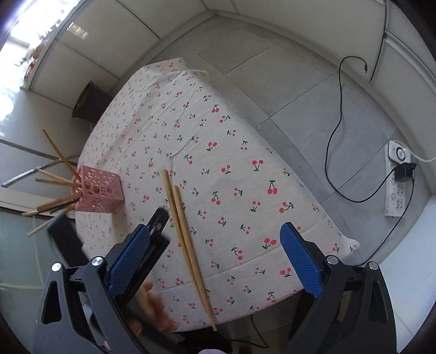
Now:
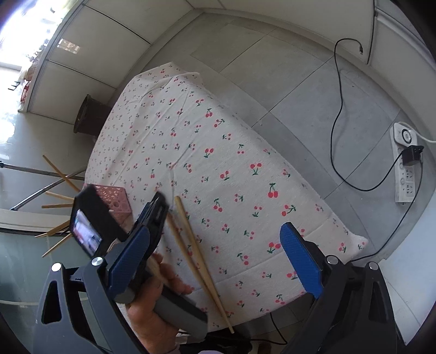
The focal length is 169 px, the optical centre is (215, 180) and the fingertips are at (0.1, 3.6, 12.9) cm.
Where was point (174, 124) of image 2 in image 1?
[179, 116]
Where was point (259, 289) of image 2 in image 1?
[251, 286]
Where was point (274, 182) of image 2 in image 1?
[274, 179]
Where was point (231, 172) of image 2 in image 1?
[233, 166]
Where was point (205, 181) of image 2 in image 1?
[205, 173]
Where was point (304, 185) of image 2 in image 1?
[302, 185]
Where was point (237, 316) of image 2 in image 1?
[226, 313]
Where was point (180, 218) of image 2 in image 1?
[176, 208]
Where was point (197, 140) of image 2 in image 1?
[201, 133]
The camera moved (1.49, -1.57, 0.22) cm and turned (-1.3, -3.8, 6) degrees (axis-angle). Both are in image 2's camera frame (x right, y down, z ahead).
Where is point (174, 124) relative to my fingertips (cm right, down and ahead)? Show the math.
In image 1: (179, 116)
Lens distortion: too large to triangulate
Depth ≈ 28.7 cm
Right of the camera ≈ -7.4 cm
Down from the camera ≈ -10.2 cm
Offset = (right, down, depth) - fingertips = (-7.4, -10.2, 28.7) - (0.1, 3.6, 12.9) = (-7.5, -13.8, 15.8) cm
Between the fingers? no
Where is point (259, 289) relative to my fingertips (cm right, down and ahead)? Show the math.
In image 1: (251, 286)
Lens distortion: large, but it has little effect on this depth
Corrected for the turn = (251, 286) rotated by (1.3, 3.8, -6) degrees = (273, 278)
Shift in x = 273 - 259 = 14 px
Pixels from centre = 273 - 215 = 58 px
Depth = (focal length · move right - pixels from centre · move ahead) / shift = (169 · 1.49 - 58 · 0.22) / 14 = (251.81 - 12.76) / 14 = 239.05 / 14 = 17.1 cm
Right of the camera ≈ 5.5 cm
Down from the camera ≈ 13.6 cm
Offset = (right, down, depth) - fingertips = (5.5, 13.6, 17.1) - (0.1, 3.6, 12.9) = (5.4, 10.0, 4.2) cm
Between the fingers? no
